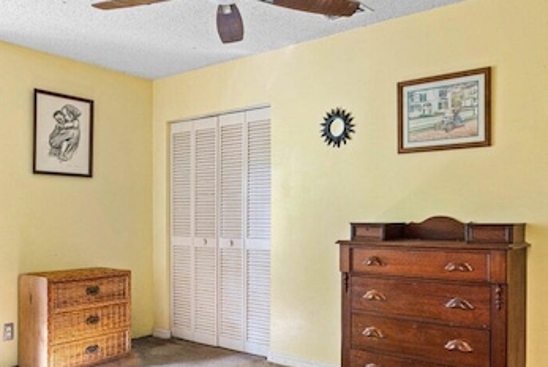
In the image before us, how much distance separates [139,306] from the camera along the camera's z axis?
187 inches

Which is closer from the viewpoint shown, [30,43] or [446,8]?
[446,8]

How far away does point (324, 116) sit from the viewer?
3782mm

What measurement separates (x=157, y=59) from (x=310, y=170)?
1.58m

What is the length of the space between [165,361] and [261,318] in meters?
0.82

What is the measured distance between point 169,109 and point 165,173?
575 mm

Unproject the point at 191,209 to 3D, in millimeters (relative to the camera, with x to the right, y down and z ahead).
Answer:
(-730, 239, 4637)

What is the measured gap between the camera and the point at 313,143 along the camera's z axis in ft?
12.6

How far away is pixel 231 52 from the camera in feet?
13.7

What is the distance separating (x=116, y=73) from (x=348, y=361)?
316 centimetres

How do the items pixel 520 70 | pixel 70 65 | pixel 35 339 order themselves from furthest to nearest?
pixel 70 65 → pixel 35 339 → pixel 520 70

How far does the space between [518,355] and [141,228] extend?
3.31m

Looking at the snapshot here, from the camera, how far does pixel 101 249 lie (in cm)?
447

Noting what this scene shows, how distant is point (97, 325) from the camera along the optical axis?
12.6 feet

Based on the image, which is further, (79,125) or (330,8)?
(79,125)

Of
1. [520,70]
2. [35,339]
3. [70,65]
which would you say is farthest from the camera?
[70,65]

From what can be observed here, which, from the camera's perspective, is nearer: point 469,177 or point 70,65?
point 469,177

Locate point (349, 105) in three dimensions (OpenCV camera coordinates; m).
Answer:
(0.52, -0.53, 3.66)

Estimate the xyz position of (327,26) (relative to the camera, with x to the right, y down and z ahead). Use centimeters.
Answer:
(36, -103, 358)

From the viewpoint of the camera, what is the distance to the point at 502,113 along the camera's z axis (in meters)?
3.03

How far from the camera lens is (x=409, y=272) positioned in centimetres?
287

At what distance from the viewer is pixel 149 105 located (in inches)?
195

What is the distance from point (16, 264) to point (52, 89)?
1.39 metres
